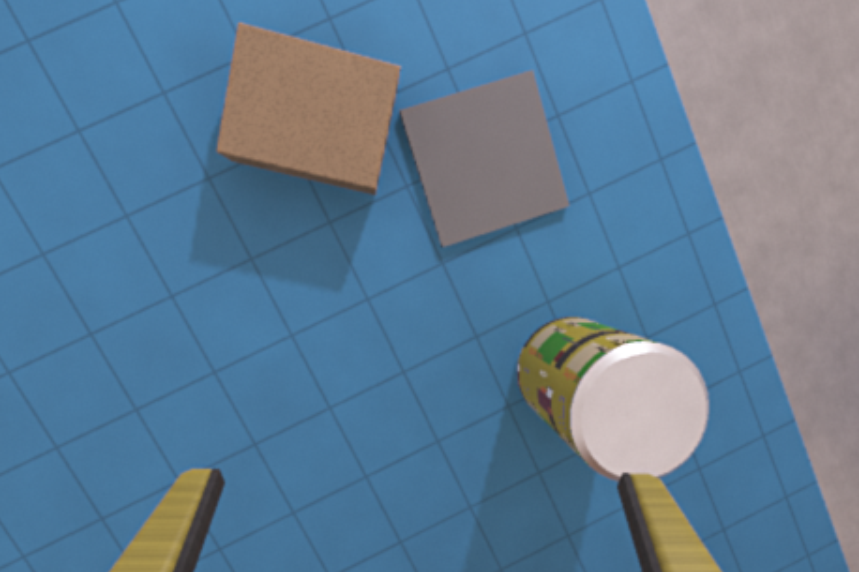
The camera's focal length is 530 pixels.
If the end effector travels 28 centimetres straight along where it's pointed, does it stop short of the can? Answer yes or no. no
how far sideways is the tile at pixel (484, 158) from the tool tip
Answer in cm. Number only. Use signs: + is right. 3.4
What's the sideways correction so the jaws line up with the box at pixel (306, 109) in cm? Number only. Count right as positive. -7.0
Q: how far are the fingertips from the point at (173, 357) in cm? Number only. 28.4
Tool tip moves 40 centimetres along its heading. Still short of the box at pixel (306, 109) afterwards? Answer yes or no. no
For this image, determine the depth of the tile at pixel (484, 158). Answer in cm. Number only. 34.3
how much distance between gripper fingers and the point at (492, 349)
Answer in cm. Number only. 25.7
